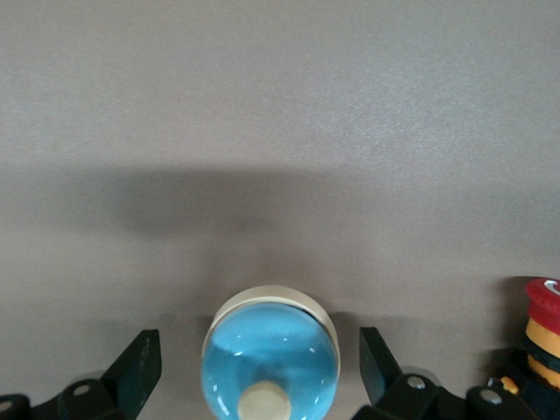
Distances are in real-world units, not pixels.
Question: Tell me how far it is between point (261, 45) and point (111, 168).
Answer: About 85 mm

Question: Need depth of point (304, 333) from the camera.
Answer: About 128 mm

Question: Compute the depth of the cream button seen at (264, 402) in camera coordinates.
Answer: About 119 mm

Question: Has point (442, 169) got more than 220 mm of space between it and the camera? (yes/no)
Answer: No

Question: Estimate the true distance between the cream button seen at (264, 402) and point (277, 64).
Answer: About 131 mm

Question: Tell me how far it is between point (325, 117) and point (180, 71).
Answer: About 65 mm

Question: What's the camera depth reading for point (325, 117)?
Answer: About 143 mm

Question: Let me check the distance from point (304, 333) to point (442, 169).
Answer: About 89 mm

